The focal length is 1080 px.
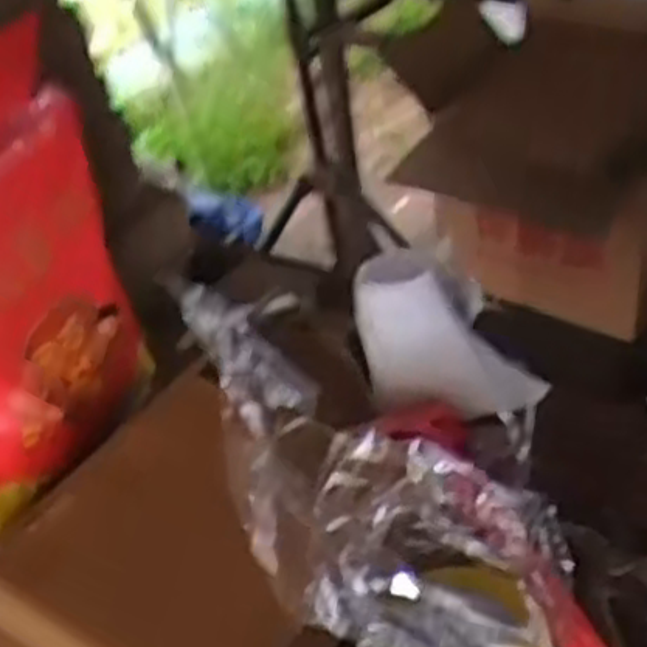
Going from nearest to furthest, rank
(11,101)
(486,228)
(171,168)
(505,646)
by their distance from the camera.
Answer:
(505,646), (11,101), (486,228), (171,168)

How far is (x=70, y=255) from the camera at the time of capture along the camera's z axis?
90.9cm

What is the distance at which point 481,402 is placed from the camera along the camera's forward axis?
3.346 feet

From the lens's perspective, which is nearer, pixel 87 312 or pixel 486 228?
pixel 87 312

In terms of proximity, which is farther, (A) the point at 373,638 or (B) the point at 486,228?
(B) the point at 486,228

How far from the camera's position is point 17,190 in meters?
0.85

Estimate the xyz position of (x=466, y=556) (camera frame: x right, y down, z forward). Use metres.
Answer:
(0.101, 0.165, 0.765)

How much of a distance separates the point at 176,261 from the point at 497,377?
408mm

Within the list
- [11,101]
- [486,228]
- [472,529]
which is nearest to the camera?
[472,529]

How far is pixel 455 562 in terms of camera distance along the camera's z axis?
2.525 feet

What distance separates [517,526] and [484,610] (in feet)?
0.25

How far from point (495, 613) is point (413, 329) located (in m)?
0.32

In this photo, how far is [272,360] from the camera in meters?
0.91

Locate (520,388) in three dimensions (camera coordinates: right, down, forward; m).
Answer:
(0.184, 0.061, 1.017)

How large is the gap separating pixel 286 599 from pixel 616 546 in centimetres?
25.5

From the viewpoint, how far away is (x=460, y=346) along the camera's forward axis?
97.9 centimetres

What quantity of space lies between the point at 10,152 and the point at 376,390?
0.39 metres

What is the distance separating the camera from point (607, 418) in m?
0.98

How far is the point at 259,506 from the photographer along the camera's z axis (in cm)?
77.9

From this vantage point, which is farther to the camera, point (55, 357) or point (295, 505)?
point (55, 357)

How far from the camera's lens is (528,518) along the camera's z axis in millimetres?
763

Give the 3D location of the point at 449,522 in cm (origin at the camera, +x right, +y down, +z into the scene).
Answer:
(8.9, 14.1, 76.6)

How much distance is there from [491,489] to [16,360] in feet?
1.26
